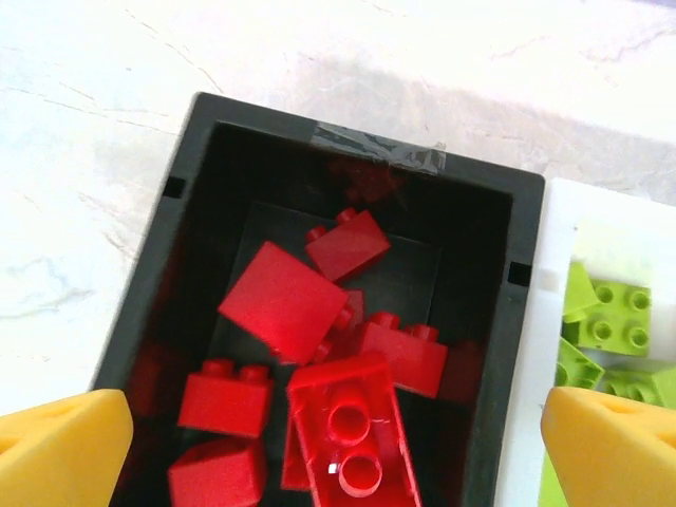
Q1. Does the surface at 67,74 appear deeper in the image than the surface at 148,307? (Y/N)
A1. Y

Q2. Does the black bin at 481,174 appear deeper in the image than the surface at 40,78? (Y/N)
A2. N

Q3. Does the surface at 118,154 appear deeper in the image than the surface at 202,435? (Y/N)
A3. Y

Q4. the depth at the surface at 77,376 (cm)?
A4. 19.2 centimeters or so.

